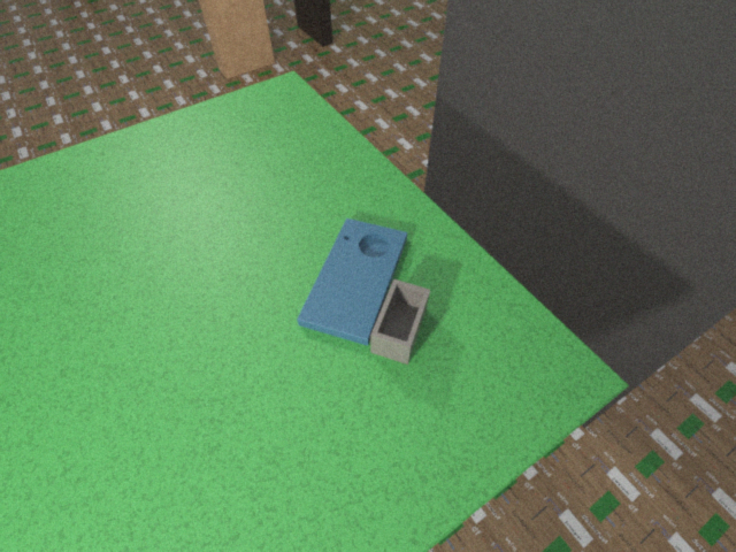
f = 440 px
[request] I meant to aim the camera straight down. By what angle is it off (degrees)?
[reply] 36 degrees
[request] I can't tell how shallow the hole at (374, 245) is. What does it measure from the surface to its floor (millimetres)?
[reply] 9 mm
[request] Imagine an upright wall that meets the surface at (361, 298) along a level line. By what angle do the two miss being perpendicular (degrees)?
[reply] 0 degrees
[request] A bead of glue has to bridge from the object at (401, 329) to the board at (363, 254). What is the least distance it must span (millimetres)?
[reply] 6 mm
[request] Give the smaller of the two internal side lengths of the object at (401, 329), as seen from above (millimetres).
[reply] 30 mm
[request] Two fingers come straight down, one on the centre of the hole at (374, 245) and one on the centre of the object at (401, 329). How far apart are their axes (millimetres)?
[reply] 110 mm
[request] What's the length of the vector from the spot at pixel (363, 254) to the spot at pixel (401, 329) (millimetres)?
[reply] 103 mm
